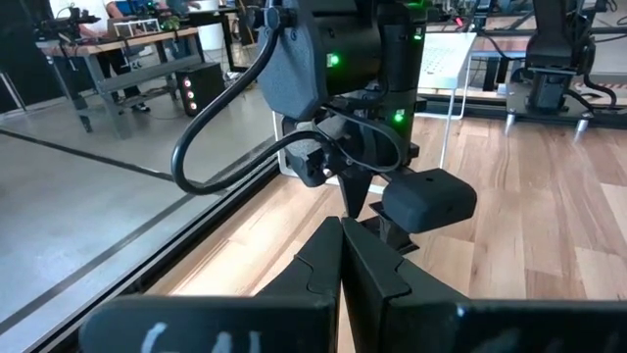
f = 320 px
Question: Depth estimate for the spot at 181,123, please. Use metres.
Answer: 3.446 metres

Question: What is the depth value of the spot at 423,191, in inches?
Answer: 8.4 inches

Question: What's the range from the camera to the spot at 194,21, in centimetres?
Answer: 382.9 centimetres

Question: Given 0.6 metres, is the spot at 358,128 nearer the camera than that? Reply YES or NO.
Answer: YES

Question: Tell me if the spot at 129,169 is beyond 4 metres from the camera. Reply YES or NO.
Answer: NO

